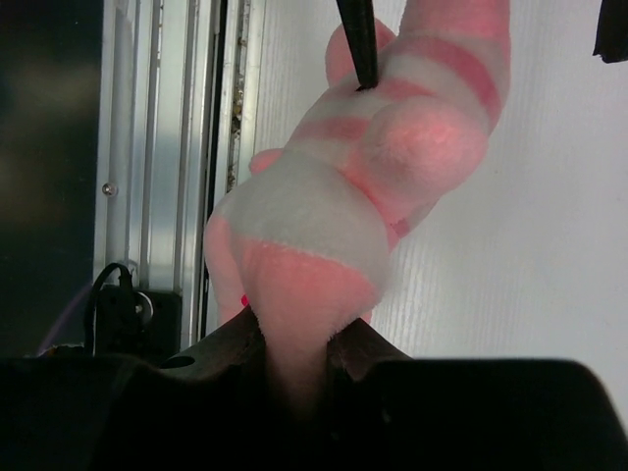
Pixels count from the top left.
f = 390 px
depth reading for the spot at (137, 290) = 0.330 metres
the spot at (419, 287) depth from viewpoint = 0.308 metres
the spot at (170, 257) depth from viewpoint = 0.323 metres
